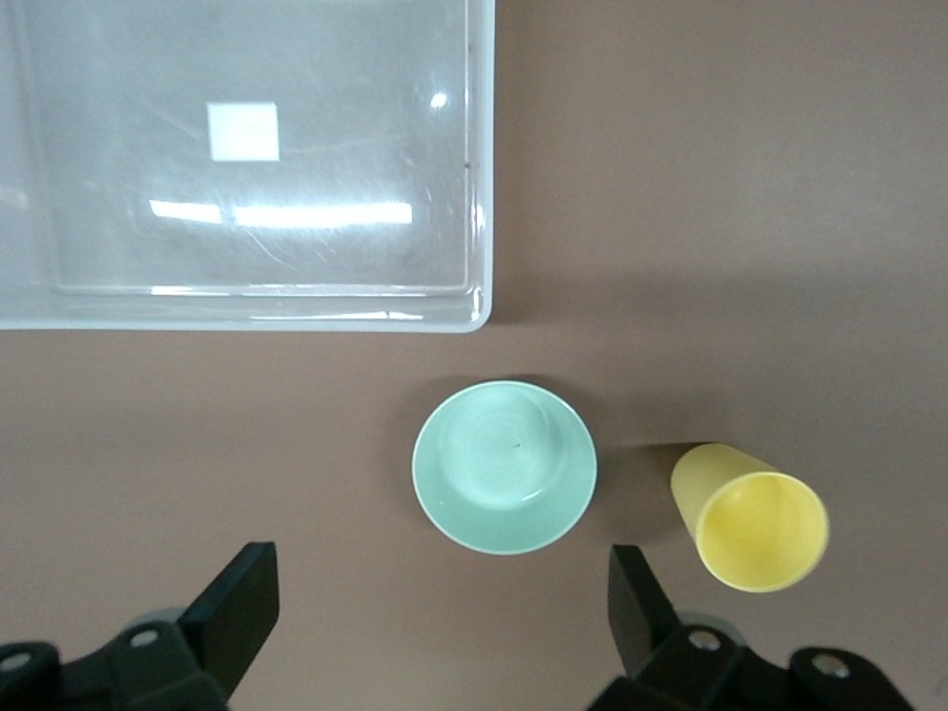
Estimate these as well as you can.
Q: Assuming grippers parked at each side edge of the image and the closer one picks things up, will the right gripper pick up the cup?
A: yes
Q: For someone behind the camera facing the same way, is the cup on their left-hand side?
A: no
